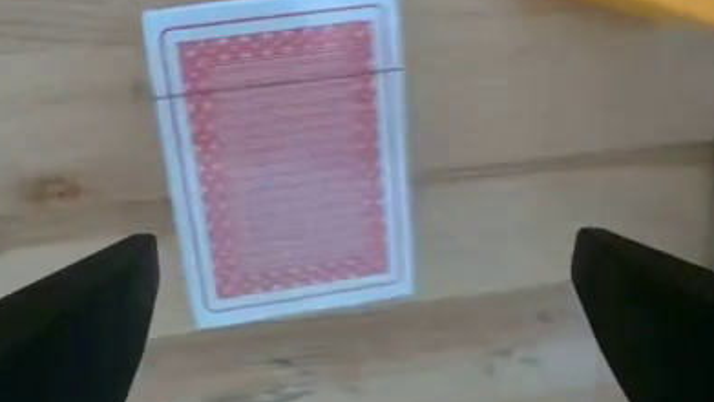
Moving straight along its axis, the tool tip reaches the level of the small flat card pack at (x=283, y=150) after 3.0 in.
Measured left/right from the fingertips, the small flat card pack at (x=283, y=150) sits 0.7 in left.
